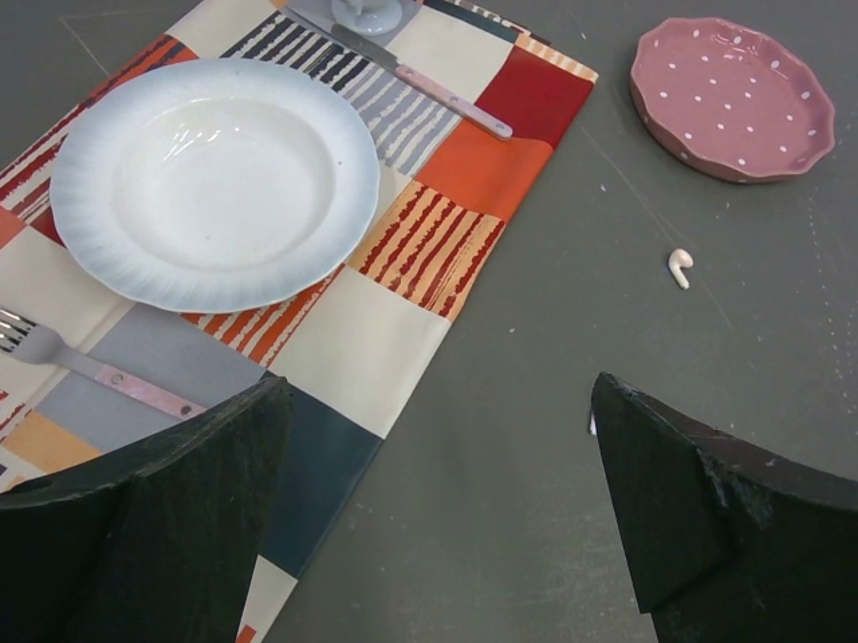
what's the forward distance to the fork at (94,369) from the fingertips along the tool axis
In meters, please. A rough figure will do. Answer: 0.10 m
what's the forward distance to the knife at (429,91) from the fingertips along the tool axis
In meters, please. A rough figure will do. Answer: 0.36 m
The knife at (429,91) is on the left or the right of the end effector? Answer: left
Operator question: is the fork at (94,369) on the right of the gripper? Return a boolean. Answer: false
